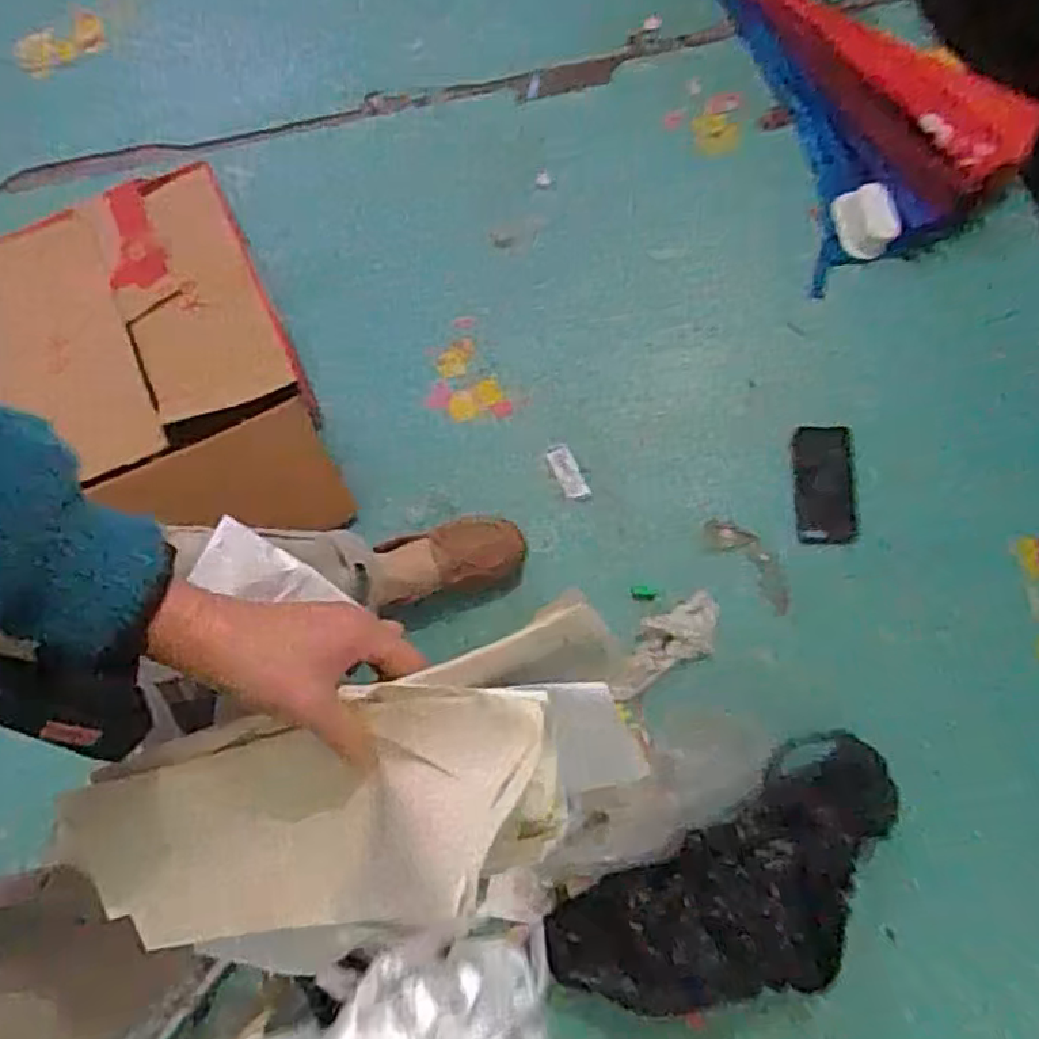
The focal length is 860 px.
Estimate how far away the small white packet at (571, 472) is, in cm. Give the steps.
Edges: (552, 446), (582, 501)
Actual size parallel to the image plane ≈ 8.2 cm
Size in pixels = sqrt((582 - 552)^2 + (501 - 446)^2) = 63 px
Depth = focal length * actual size / size in pixels = 860 * 8.2 / 63 = 111.9 cm
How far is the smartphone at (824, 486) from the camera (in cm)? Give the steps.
Edges: (819, 426), (828, 546)
Actual size parallel to the image plane ≈ 15.2 cm
Size in pixels = sqrt((828 - 819)^2 + (546 - 426)^2) = 120 px
Depth = focal length * actual size / size in pixels = 860 * 15.2 / 120 = 108.9 cm
